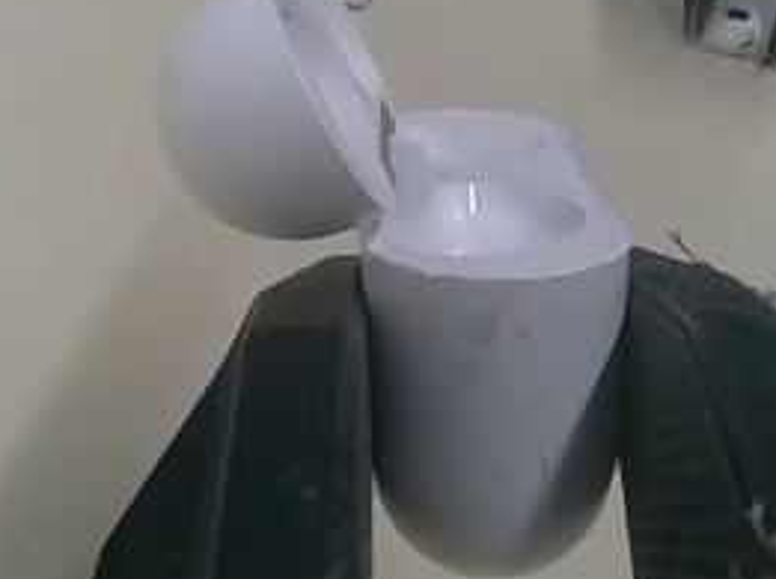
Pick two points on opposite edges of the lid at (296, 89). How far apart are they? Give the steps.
Physical size ~ 1.7 cm
Edge pixels: (163, 118), (375, 73)
Apparent size = sqrt((375 - 163)**2 + (118 - 73)**2) = 217 px
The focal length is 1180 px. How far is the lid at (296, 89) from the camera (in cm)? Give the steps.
Depth = focal length * physical size / apparent size = 1180 * 1.7 / 217 = 9.2 cm
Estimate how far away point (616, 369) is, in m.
0.085
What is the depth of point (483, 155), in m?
0.091
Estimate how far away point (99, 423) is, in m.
0.182
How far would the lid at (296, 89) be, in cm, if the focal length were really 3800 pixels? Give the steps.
Depth = focal length * physical size / apparent size = 3800 * 1.7 / 217 = 29.8 cm
